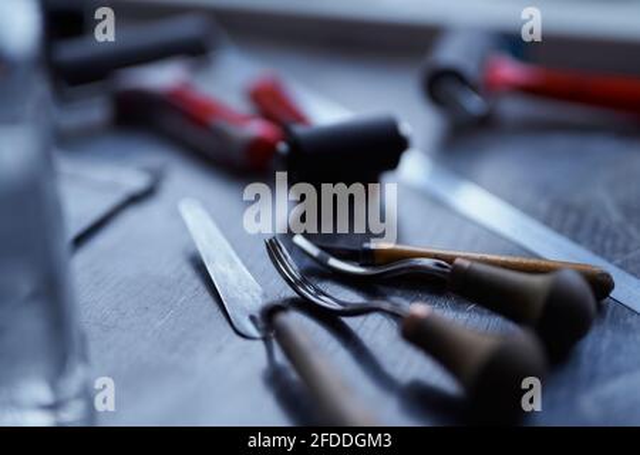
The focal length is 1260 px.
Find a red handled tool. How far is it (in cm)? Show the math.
Location: (196, 118)
Endpoints: (120, 83), (273, 154)
Span in the image = sqrt((273 - 120)^2 + (154 - 83)^2) = 169 px
True span: about 8.4 cm
Distance = focal length * true span / span in the image = 1260 * 8.4 / 169 = 62.6 cm
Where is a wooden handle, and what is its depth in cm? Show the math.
Location: (502, 262)
Endpoints: (377, 248), (610, 279)
Span in the image = sqrt((610 - 377)^2 + (279 - 248)^2) = 235 px
True span: about 9.1 cm
Distance = focal length * true span / span in the image = 1260 * 9.1 / 235 = 48.8 cm
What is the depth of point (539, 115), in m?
0.669
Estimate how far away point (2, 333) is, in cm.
46.5
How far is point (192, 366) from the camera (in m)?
0.465
